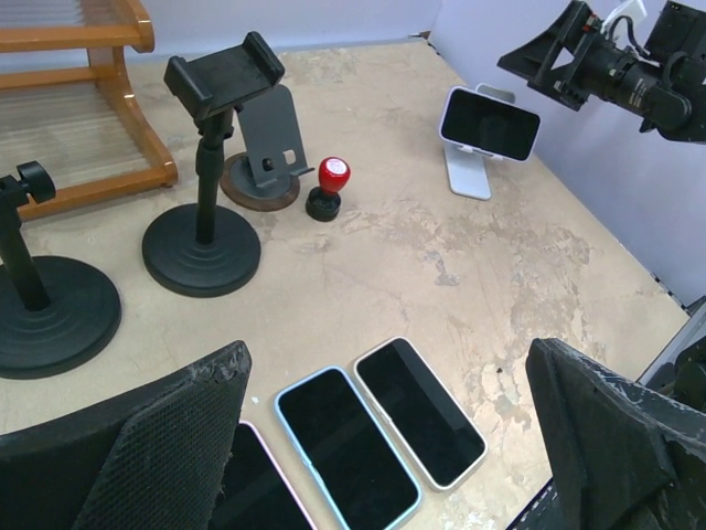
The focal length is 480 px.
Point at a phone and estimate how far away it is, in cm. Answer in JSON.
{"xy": [427, 419], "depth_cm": 46.8}
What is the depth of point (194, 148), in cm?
56.4
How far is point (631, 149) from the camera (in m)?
0.78
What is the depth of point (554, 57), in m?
0.57
